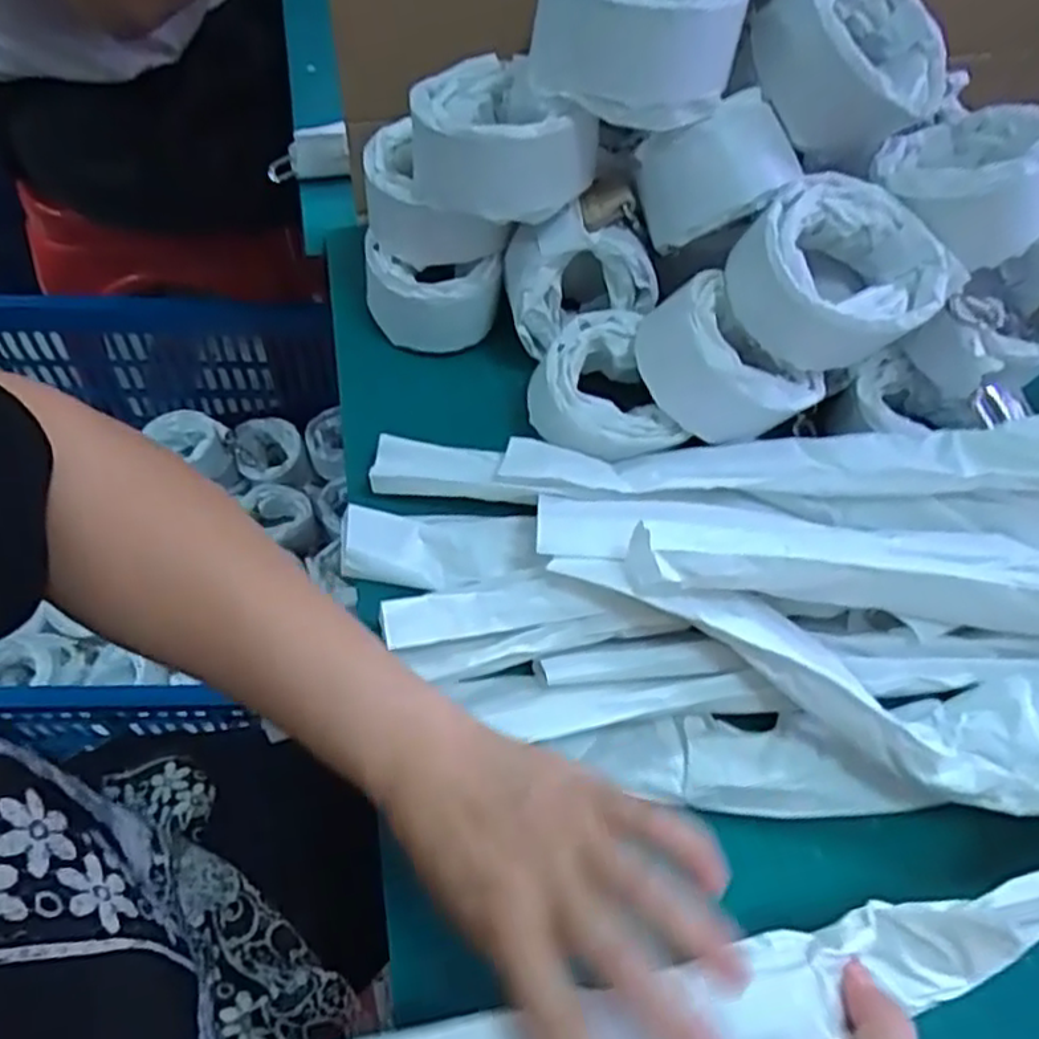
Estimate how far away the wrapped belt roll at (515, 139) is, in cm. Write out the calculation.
Edges: (412, 139), (599, 139)
Actual span: about 9.9 cm
Span in pixels = 599 - 412 = 187 px
Focal length: about 830 px
Distance = focal length * actual span / span in pixels = 830 * 9.9 / 187 = 43.9 cm
